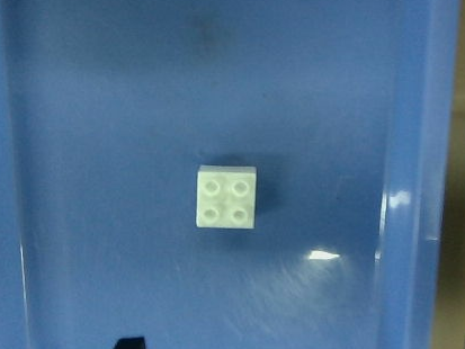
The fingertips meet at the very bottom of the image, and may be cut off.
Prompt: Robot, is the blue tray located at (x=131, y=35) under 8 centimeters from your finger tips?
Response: No

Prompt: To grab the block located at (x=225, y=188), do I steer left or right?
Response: Left

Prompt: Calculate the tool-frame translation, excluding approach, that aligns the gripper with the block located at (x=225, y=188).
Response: Left: 3.6 centimeters / up: 2.5 centimeters

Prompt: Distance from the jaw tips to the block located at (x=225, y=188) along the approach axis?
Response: Approximately 13.7 centimeters

